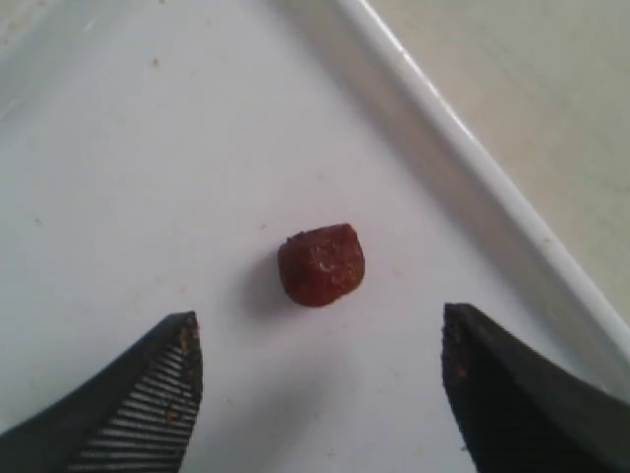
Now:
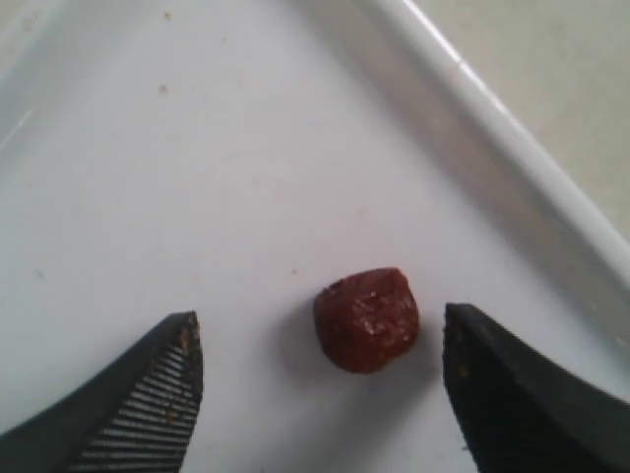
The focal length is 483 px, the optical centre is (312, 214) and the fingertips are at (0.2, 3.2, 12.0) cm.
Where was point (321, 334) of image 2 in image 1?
[283, 276]
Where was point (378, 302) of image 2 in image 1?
[332, 248]
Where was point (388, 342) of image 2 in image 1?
[339, 281]
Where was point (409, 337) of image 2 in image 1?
[356, 277]
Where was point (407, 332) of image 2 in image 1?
[354, 273]
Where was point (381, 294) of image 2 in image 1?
[334, 242]
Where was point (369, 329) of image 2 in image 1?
[324, 270]
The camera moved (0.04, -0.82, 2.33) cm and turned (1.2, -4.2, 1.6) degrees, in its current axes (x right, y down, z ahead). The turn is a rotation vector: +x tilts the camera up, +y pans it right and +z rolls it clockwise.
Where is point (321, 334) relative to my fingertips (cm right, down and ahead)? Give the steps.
In image 1: (283, 276)
Lens distortion: small
Without the rotation = (283, 276) rotated by (-1.2, 4.2, -1.6) degrees = (320, 287)
Parallax in y = 287 - 334 = -47 px
Pixels from centre = 287 - 214 = 73 px
Depth = (focal length · move down - pixels from centre · move ahead) / parallax = (483 · (-0.82) - 73 · 2.33) / (-47) = (-396.06 - 170.09) / (-47) = -566.15 / (-47) = 12.0 cm
Right of the camera = (x - centre x) · depth / focal length = (321 - 312) · 12.0 / 483 = 0.2 cm
Down from the camera = (y - centre y) · depth / focal length = (334 - 214) · 12.0 / 483 = 3.0 cm
Offset = (right, down, depth) - fingertips = (0.2, 3.0, 12.0) - (0.2, 3.2, 12.0) = (0.0, -0.2, 0.0) cm
Would the fingertips close on that exact spot? yes
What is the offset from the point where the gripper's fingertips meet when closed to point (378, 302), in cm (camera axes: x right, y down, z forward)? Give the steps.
In image 1: (332, 248)
Lens distortion: small
Without the rotation = (332, 248) rotated by (-1.2, 4.2, -1.6) degrees = (369, 257)
Parallax in y = 257 - 302 = -45 px
Pixels from centre = 257 - 214 = 43 px
Depth = (focal length · move down - pixels from centre · move ahead) / parallax = (483 · (-0.82) - 43 · 2.33) / (-45) = (-396.06 - 100.19) / (-45) = -496.25 / (-45) = 11.0 cm
Right of the camera = (x - centre x) · depth / focal length = (378 - 312) · 11.0 / 483 = 1.5 cm
Down from the camera = (y - centre y) · depth / focal length = (302 - 214) · 11.0 / 483 = 2.0 cm
Offset = (right, down, depth) - fingertips = (1.5, 2.0, 11.0) - (0.2, 3.2, 12.0) = (1.3, -1.2, -1.0) cm
Would the fingertips close on that exact spot? maybe
